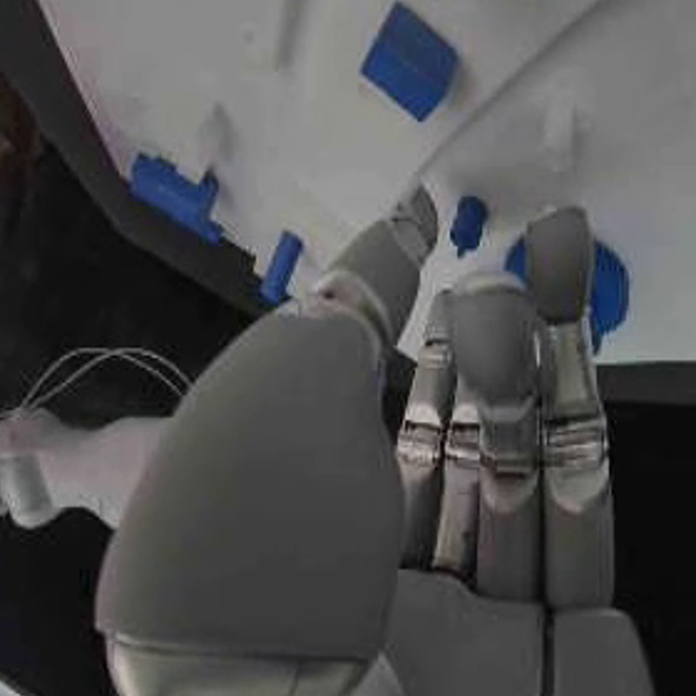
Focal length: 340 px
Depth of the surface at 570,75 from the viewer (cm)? Roughly 7.4cm.
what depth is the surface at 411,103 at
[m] 0.083m from the camera.
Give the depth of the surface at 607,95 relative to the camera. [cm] It's about 7.1cm away.
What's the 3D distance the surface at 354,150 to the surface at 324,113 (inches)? 0.8in or so.
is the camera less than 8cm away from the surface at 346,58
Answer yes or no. No
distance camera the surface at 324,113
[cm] The surface at 324,113 sits about 13.2cm away.
